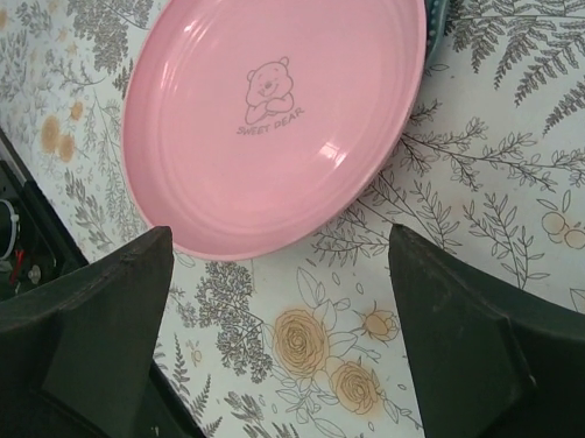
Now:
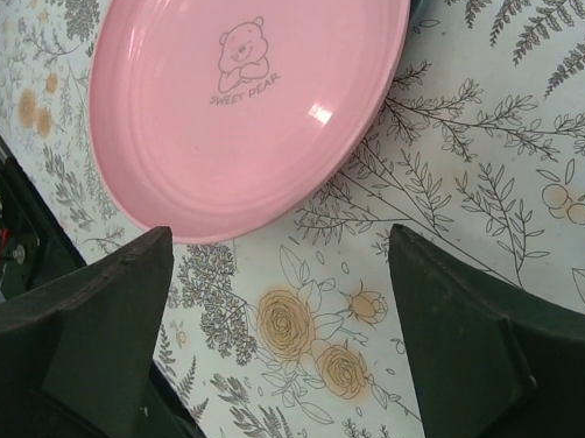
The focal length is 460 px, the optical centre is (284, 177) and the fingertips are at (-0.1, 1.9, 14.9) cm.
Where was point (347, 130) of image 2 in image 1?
[367, 160]
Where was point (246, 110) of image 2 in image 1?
[271, 140]
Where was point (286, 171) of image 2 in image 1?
[308, 197]
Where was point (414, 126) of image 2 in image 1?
[425, 158]
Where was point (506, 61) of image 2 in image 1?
[508, 102]
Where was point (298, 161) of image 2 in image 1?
[320, 187]
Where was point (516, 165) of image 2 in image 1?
[518, 195]
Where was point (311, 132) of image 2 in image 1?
[332, 162]
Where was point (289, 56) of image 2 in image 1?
[312, 93]
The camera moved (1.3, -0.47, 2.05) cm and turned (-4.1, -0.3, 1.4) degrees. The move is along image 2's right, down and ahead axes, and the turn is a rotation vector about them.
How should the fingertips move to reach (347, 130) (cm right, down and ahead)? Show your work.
In image 1: (367, 160)
Lens distortion: small
With the camera's turn undone = (367, 160) rotated by (4.1, 0.3, -1.4) degrees = (369, 125)
Shift in x = 369 - 347 = 22 px
Pixels from centre = 369 - 284 = 85 px
Depth = (focal length * move right - pixels from centre * move ahead) / shift = (460 * 1.3 - 85 * 2.05) / 22 = (598 - 174.25) / 22 = 423.75 / 22 = 19.3 cm
Right of the camera = (x - centre x) * depth / focal length = (347 - 284) * 19.3 / 460 = 2.6 cm
Down from the camera = (y - centre y) * depth / focal length = (130 - 177) * 19.3 / 460 = -2.0 cm
From the fingertips = (right, down, depth) - fingertips = (2.6, -2.0, 19.3) - (-0.1, 1.9, 14.9) = (2.7, -3.9, 4.4) cm
Between the fingers? no
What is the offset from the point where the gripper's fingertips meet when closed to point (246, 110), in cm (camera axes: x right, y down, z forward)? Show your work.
In image 1: (271, 140)
Lens distortion: small
With the camera's turn undone = (271, 140) rotated by (4.1, 0.3, -1.4) degrees = (272, 107)
Shift in x = 272 - 246 = 26 px
Pixels from centre = 272 - 284 = -12 px
Depth = (focal length * move right - pixels from centre * move ahead) / shift = (460 * 1.3 - (-12) * 2.05) / 26 = (598 - (-24.6)) / 26 = 622.6 / 26 = 23.9 cm
Right of the camera = (x - centre x) * depth / focal length = (246 - 284) * 23.9 / 460 = -2.0 cm
Down from the camera = (y - centre y) * depth / focal length = (110 - 177) * 23.9 / 460 = -3.5 cm
From the fingertips = (right, down, depth) - fingertips = (-2.0, -3.5, 23.9) - (-0.1, 1.9, 14.9) = (-1.9, -5.4, 9.0) cm
Between the fingers? no
